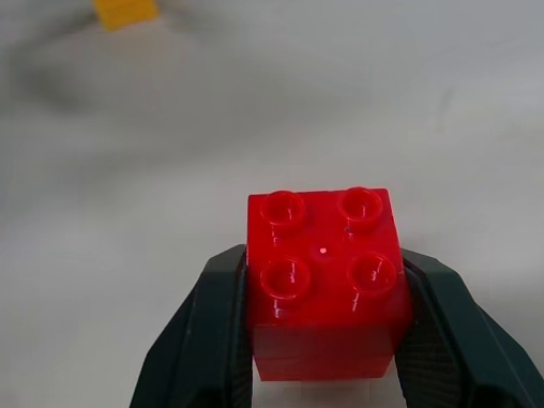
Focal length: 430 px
Question: What would you say the width of the red cube located at (322,281) is in millimeters? Roughly is fine.
Answer: 29

